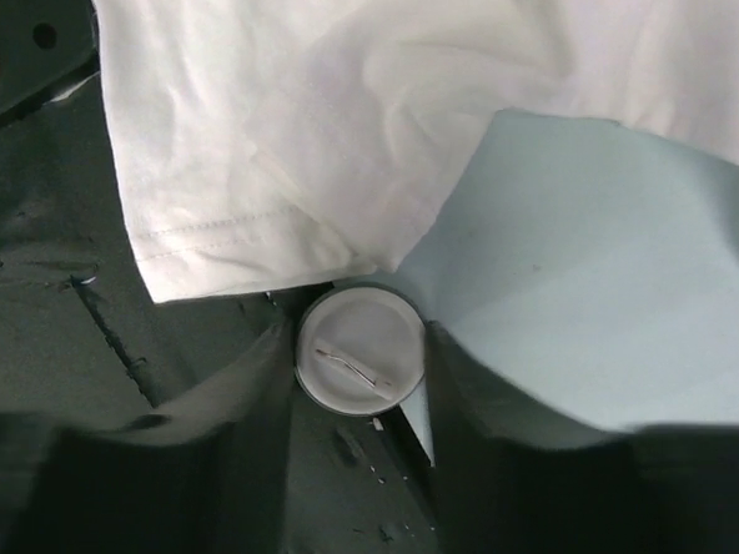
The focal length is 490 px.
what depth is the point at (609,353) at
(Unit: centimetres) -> about 15.6 cm
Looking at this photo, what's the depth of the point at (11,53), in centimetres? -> about 12.9 cm
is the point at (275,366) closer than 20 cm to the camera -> yes
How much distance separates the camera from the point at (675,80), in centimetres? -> about 12.2 cm
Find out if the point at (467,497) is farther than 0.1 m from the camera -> no
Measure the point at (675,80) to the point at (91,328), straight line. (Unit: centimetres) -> about 17.8 cm
